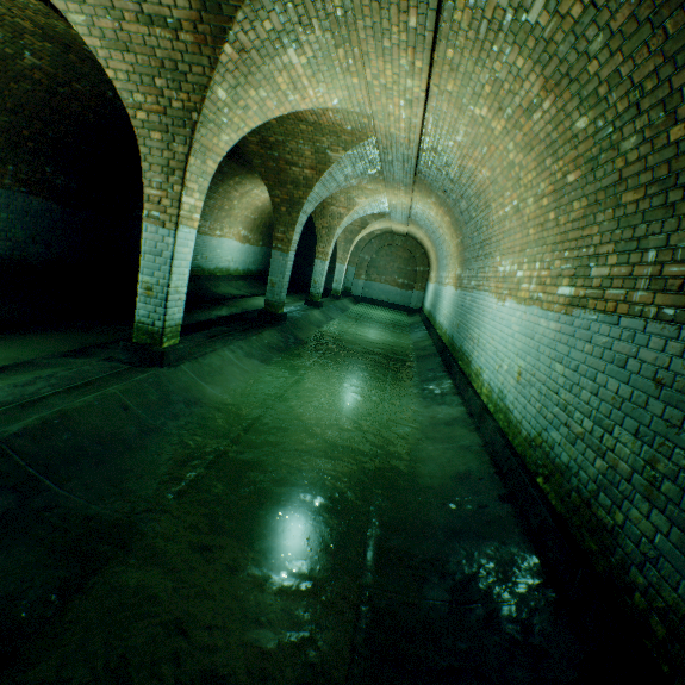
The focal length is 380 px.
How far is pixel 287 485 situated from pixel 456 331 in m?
6.69

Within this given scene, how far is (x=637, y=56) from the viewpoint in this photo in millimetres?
2367

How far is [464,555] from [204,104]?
5.24 m

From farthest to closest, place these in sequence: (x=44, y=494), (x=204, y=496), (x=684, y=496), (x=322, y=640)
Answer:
(x=204, y=496)
(x=44, y=494)
(x=322, y=640)
(x=684, y=496)

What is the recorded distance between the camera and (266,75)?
15.0ft

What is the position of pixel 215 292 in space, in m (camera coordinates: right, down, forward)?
(-5.07, -2.02, 15.34)

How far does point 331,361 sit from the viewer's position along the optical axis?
30.2 ft

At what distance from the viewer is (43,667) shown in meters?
2.04

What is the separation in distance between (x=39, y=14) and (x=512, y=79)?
629cm

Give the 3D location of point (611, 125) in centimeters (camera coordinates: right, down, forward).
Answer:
(208, -168, 285)

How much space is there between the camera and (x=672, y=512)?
6.50 feet

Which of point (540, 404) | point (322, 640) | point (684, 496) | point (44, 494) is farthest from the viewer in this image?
point (540, 404)

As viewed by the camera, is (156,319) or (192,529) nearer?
(192,529)

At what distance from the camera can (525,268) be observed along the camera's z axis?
16.6 ft

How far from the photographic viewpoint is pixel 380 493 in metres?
3.92

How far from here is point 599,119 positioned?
2962 mm

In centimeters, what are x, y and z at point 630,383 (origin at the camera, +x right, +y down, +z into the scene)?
(194, 27, 251)

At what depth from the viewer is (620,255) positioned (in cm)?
287

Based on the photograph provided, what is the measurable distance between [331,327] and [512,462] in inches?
377

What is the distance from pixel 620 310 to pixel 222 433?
13.4ft

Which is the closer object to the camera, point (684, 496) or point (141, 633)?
point (684, 496)

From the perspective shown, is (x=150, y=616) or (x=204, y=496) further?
(x=204, y=496)

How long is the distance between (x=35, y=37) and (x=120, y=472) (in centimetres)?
710
